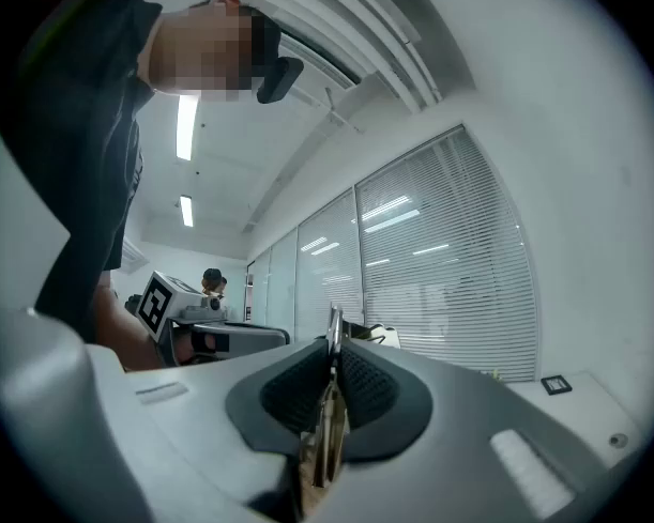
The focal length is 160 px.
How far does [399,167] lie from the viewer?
44.12 inches

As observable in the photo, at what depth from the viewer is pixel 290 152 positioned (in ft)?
7.002

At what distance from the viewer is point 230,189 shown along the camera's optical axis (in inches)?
109.79

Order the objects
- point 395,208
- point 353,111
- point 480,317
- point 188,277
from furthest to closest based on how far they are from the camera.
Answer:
1. point 188,277
2. point 353,111
3. point 395,208
4. point 480,317

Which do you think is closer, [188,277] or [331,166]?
[331,166]

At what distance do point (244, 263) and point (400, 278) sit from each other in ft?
14.658

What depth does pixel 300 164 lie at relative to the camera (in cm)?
238.2

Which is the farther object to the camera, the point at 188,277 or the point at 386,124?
the point at 188,277

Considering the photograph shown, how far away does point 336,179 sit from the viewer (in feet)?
5.551

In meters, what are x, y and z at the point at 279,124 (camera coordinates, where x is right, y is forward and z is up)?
(-0.632, 1.680, 1.775)

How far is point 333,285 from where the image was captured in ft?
4.993

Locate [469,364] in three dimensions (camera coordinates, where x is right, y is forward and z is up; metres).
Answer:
(0.750, 0.603, -0.559)

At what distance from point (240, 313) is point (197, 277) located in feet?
4.889

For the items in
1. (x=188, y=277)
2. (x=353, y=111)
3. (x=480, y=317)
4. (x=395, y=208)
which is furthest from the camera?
(x=188, y=277)

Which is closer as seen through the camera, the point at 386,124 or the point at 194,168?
the point at 386,124

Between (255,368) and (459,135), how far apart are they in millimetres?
1484

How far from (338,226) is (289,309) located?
131.6 centimetres

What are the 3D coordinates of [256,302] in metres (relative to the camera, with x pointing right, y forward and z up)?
(-1.566, 3.398, -0.905)

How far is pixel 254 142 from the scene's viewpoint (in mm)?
1904

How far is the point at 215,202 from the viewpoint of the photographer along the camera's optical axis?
309.0 centimetres

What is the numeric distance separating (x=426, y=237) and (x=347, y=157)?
1287 millimetres

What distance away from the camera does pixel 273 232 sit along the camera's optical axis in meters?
2.977

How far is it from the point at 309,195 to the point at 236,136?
1.398 meters
